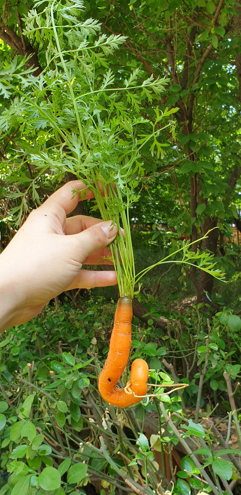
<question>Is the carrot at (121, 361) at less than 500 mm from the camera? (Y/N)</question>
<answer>Y</answer>
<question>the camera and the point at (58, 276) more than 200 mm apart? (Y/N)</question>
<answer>Y</answer>
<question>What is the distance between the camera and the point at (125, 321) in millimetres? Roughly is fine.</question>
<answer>about 401 mm</answer>
